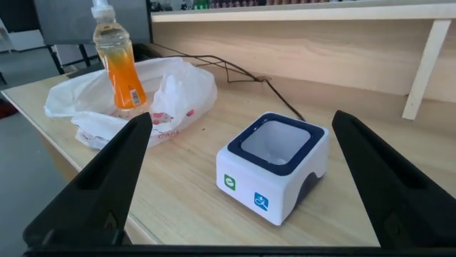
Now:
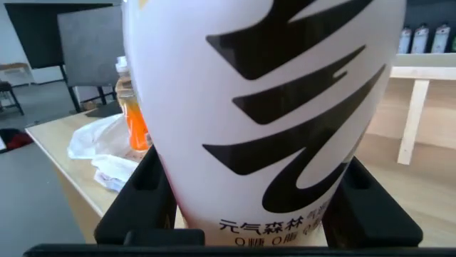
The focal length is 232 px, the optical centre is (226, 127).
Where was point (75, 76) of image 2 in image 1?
[52, 33]
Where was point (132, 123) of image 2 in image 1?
[115, 78]
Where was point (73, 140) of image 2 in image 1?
[49, 98]
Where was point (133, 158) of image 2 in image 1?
[119, 117]
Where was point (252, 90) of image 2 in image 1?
out of view
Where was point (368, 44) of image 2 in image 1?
out of view
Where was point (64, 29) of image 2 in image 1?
out of view
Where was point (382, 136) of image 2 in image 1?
[386, 93]
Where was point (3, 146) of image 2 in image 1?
out of view
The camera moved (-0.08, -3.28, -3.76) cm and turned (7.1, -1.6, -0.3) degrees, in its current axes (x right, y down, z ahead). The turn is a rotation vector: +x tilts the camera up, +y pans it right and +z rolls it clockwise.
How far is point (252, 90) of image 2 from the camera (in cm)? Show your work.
Same point in image 1: out of view, so can't triangulate
Depth ≈ 4.9 cm
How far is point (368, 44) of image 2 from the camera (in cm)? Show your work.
Same point in image 1: out of view, so can't triangulate
Depth ≈ 4.8 cm
